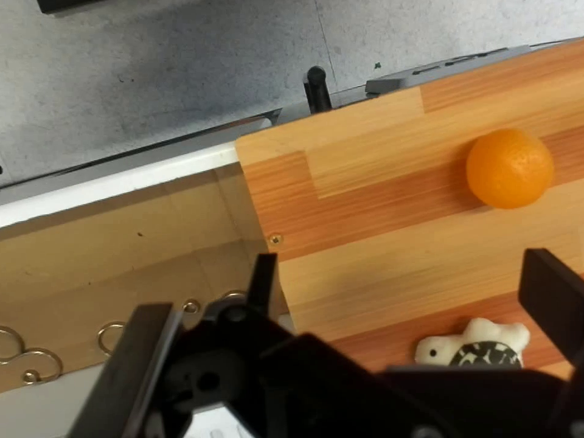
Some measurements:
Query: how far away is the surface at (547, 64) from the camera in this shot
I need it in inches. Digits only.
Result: 9.4
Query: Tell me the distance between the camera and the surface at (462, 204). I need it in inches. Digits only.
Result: 10.4
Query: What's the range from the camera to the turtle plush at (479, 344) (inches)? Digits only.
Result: 10.3
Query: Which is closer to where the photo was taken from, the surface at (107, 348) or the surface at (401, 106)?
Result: surface at (401, 106)
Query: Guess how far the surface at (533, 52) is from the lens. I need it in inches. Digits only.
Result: 9.4
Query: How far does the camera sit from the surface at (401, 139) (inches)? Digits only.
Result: 9.9
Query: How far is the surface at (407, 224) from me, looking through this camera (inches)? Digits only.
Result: 10.5
